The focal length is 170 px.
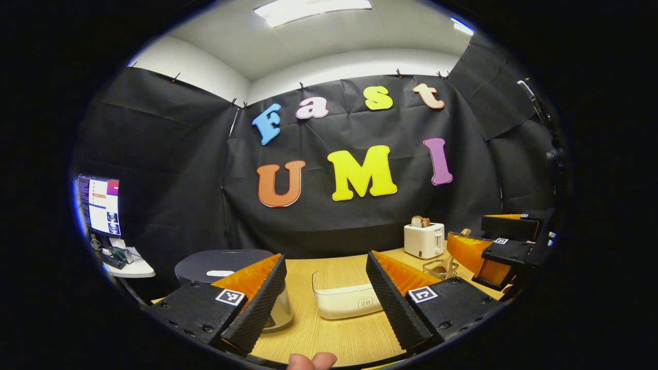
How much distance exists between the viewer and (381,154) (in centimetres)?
74.8

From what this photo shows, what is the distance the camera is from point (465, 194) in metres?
0.612

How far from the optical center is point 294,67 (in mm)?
1341

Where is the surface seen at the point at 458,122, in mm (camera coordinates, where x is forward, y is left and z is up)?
(627, -738, 412)

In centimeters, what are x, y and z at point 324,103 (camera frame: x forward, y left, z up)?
(89.3, 1.9, 58.4)

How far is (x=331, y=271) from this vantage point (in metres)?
0.571

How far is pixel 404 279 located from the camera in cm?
8.7

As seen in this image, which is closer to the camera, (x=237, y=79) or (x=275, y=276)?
(x=275, y=276)

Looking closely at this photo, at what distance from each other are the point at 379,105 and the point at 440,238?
816 millimetres

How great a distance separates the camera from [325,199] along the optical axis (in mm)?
795

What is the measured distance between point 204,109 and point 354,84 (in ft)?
3.343

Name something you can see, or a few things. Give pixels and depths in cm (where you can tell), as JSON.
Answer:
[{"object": "wooden table", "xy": [329, 339]}, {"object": "clear chopstick holder", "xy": [437, 267]}, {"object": "white toaster", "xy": [424, 239], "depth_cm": 50.7}, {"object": "lit monitor", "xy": [100, 204]}, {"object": "rice cooker", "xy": [221, 264]}]

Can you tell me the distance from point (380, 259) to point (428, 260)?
0.544 meters

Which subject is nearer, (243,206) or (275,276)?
(275,276)

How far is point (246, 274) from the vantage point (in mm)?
96

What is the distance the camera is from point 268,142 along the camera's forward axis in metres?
0.950

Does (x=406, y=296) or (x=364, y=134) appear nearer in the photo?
(x=406, y=296)

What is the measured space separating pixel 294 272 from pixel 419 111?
109.4cm
